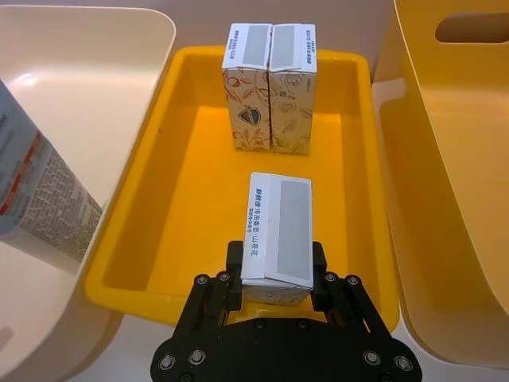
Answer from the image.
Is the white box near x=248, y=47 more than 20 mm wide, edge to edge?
Yes

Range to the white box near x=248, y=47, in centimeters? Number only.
24

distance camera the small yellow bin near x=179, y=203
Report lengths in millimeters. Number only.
287

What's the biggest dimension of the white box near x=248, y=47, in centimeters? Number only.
11

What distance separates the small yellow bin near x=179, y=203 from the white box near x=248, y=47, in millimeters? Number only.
146

